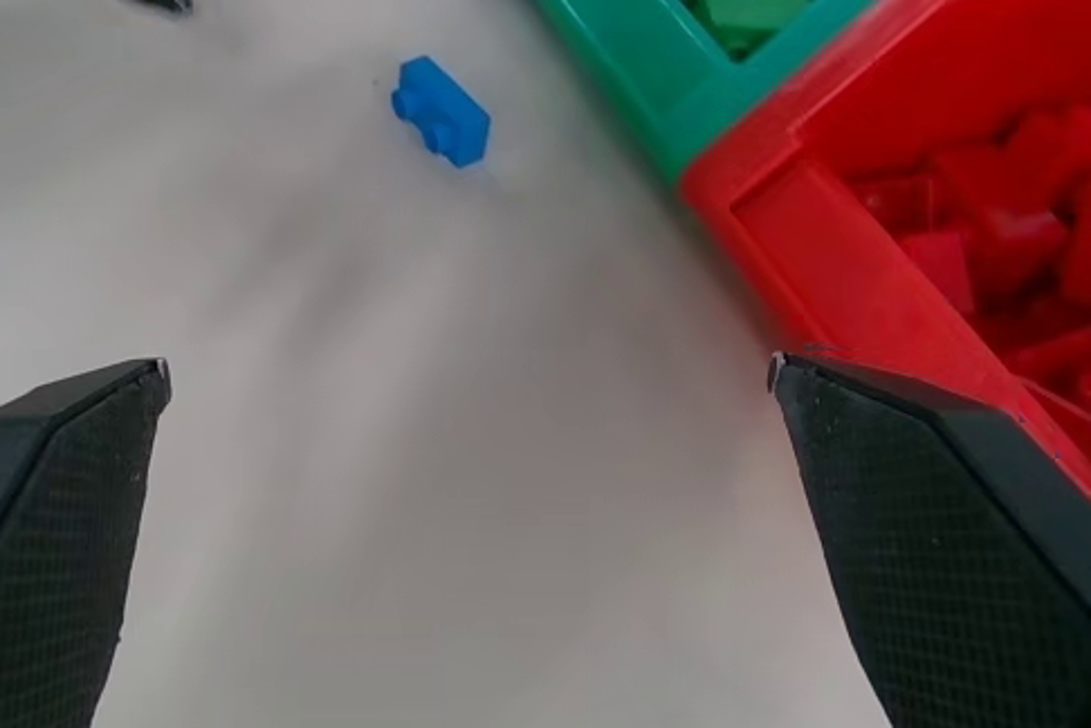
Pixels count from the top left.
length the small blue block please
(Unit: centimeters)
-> 3 cm.
